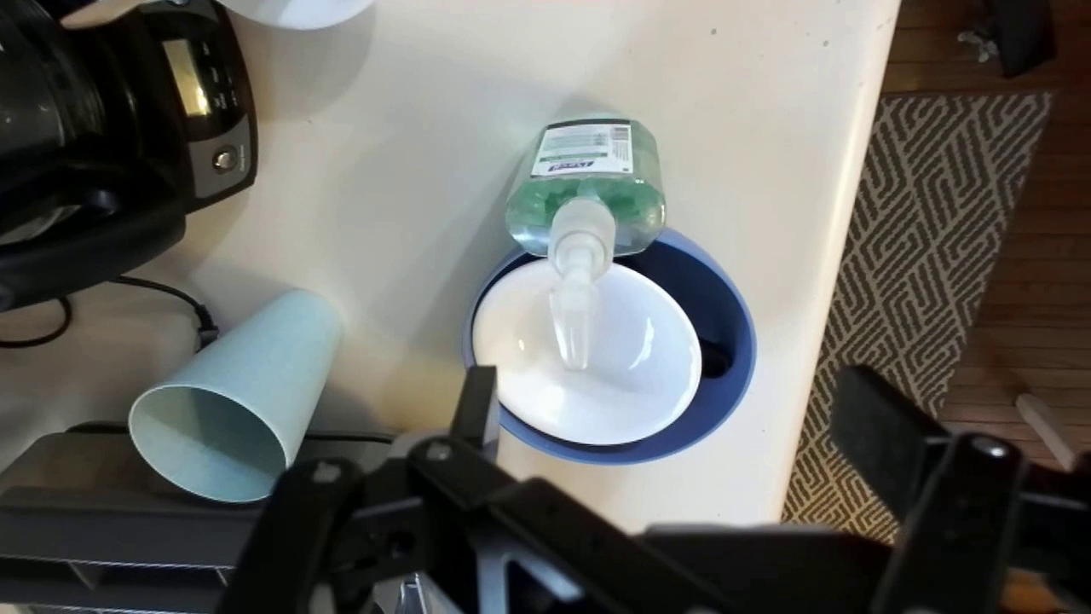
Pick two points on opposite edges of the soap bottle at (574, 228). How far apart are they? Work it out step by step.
Physical size ~ 5.8 cm
Edges: (511, 193), (622, 255)
Size in the image = sqrt((622 - 511)**2 + (255 - 193)**2) = 127 px
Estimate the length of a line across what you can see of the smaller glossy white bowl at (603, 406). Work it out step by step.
Physical size ~ 13.4 cm
Edges: (473, 347), (701, 360)
Size in the image = sqrt((701 - 473)**2 + (360 - 347)**2) = 228 px
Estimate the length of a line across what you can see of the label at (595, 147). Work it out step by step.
Physical size ~ 4.6 cm
Edges: (539, 149), (632, 146)
Size in the image = sqrt((632 - 539)**2 + (149 - 146)**2) = 93 px
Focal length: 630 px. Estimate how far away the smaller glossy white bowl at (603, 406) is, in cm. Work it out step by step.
Distance = focal length * physical size / size in the image = 630 * 13.4 / 228 = 37.0 cm
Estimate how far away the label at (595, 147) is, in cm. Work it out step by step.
Distance = focal length * physical size / size in the image = 630 * 4.6 / 93 = 31.2 cm
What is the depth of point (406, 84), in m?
0.356
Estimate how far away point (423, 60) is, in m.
0.348
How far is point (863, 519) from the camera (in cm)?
184.8
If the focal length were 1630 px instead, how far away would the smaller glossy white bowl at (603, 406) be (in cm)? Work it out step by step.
Distance = focal length * physical size / size in the image = 1630 * 13.4 / 228 = 95.8 cm
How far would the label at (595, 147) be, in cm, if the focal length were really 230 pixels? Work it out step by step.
Distance = focal length * physical size / size in the image = 230 * 4.6 / 93 = 11.4 cm
